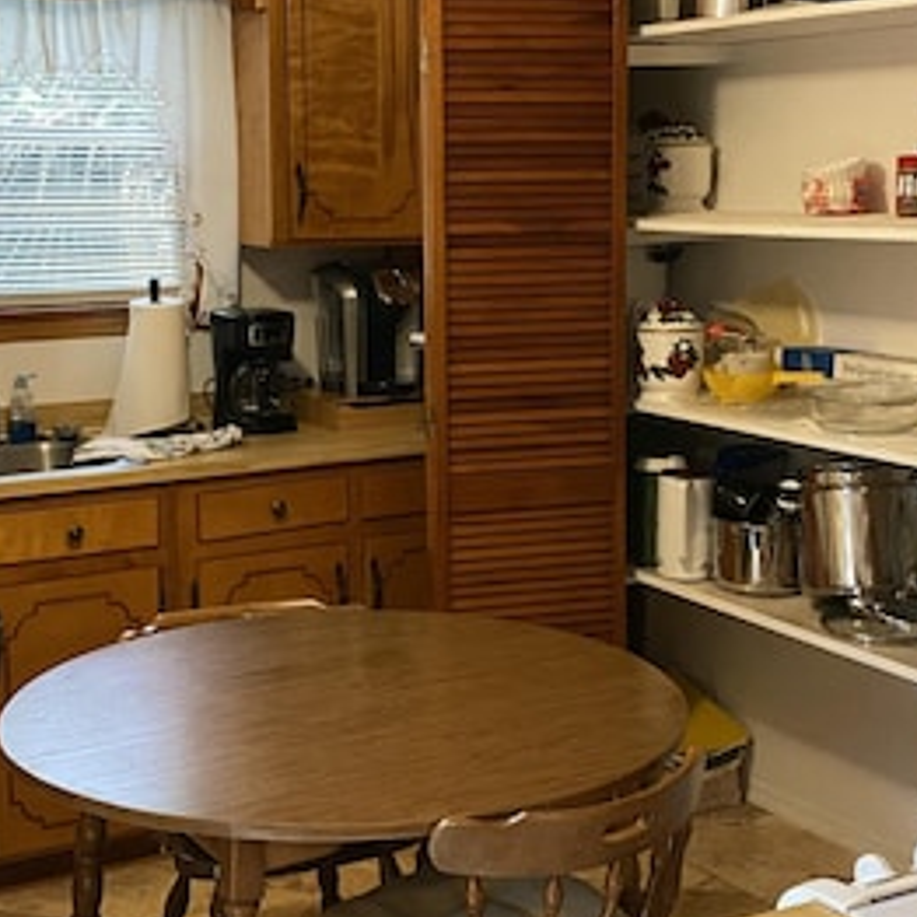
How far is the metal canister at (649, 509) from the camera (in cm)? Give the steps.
Opposite edges: (667, 451), (633, 564)
Actual size ≈ 27.0 cm
Size in pixels = √((667 − 633)² + (564 − 451)²) = 118 px
Focal length ≈ 1740 px
Distance = focal length × actual size ÷ size in pixels = 1740 × 27.0 ÷ 118 = 398.1 cm
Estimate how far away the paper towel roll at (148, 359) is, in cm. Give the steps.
Opposite edges: (144, 298), (144, 435)
Actual size ≈ 32.1 cm
Size in pixels = 435 − 298 = 137 px
Distance = focal length × actual size ÷ size in pixels = 1740 × 32.1 ÷ 137 = 407.7 cm
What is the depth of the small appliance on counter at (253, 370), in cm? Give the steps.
Opposite edges: (253, 307), (253, 434)
Actual size ≈ 30.2 cm
Size in pixels = 434 − 307 = 127 px
Distance = focal length × actual size ÷ size in pixels = 1740 × 30.2 ÷ 127 = 413.8 cm
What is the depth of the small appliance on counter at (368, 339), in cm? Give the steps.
Opposite edges: (368, 261), (368, 400)
Actual size ≈ 33.8 cm
Size in pixels = 400 − 261 = 139 px
Distance = focal length × actual size ÷ size in pixels = 1740 × 33.8 ÷ 139 = 423.1 cm
